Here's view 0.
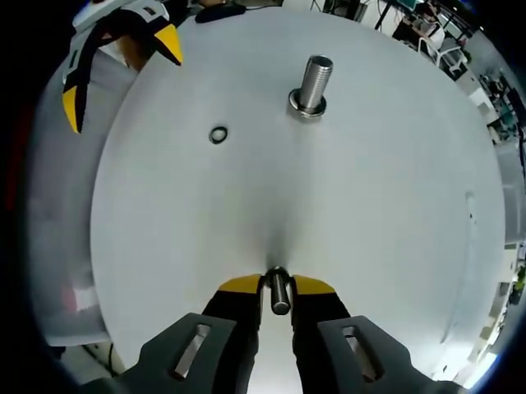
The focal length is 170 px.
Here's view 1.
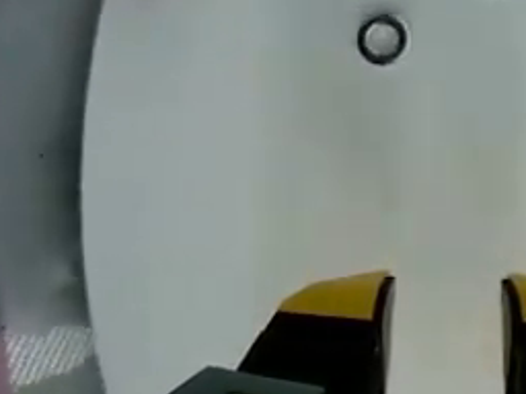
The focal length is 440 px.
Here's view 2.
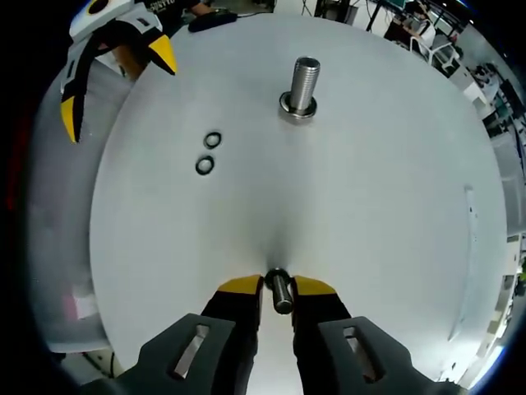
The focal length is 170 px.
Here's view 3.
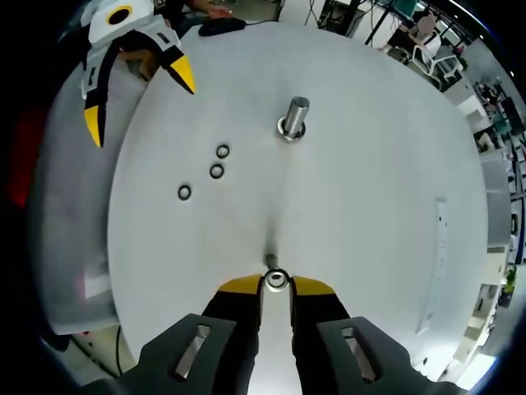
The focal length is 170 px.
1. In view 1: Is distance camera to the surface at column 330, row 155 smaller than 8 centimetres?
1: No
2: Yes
1
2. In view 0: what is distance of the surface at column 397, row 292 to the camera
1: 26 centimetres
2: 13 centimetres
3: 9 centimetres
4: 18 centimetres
2
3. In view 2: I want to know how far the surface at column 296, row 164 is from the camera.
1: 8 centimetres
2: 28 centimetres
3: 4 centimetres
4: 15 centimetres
4
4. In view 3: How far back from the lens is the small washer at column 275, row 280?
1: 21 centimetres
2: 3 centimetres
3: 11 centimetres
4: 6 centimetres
3
